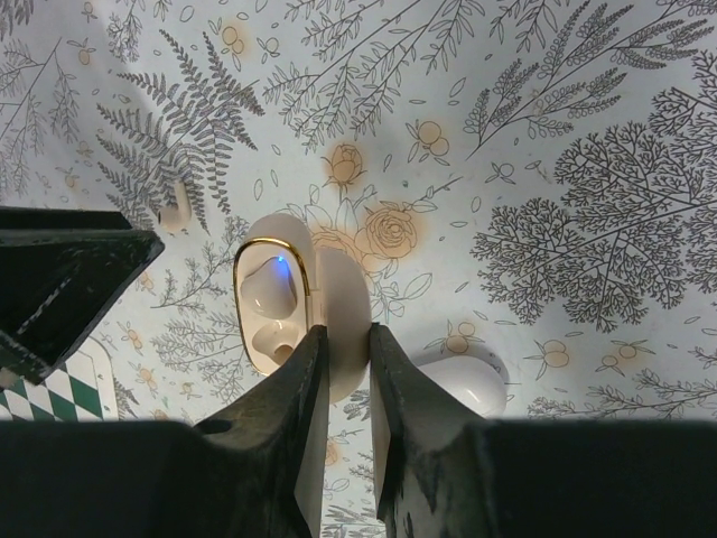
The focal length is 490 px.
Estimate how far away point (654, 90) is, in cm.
17.1
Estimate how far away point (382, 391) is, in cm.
9.7
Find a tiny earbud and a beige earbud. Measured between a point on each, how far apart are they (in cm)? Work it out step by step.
Tiny earbud: pixel (266, 290), depth ~ 14.2 cm
Beige earbud: pixel (174, 215), depth ~ 29.8 cm
Difference across the image ~ 9.4 cm
Depth difference = 29.8 - 14.2 = 15.6 cm
Distance = sqrt(difference across the image**2 + depth difference**2) = sqrt(9.4**2 + 15.6**2) = 18.2 cm
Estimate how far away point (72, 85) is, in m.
0.29
